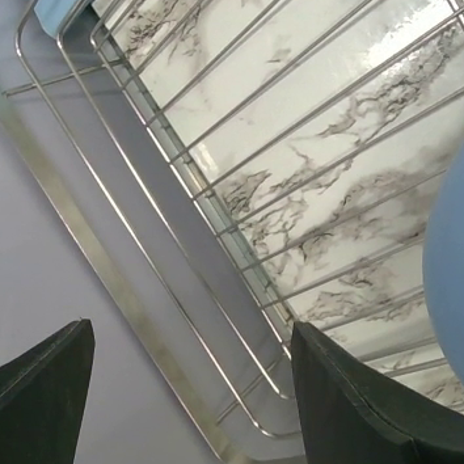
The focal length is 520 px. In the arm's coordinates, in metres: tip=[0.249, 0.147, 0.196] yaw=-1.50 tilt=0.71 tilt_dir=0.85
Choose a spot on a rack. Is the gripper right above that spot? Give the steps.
Rack: at (176, 216)
Spot straight below the gripper: (366, 199)
Gap right in the image ~ -0.123 m
Gap up in the image ~ -0.026 m
Image right, in the arm's axes = (cos(yaw), sin(yaw)) = (cos(-1.50), sin(-1.50)) = (0.071, -0.997)
Image up, in the arm's axes = (-sin(yaw), cos(yaw)) = (0.997, 0.071)
Move = gap right * image right + gap up * image up = -0.123 * (0.071, -0.997) + (-0.026) * (0.997, 0.071) = (-0.035, 0.121) m
Goal = tip + move = (0.249, 0.147) + (-0.035, 0.121) = (0.214, 0.268) m
Length of the move = sqrt((-0.035)**2 + 0.121**2) = 0.126 m
Lined up (within 0.02 m)? 0.126 >= 0.02, so no
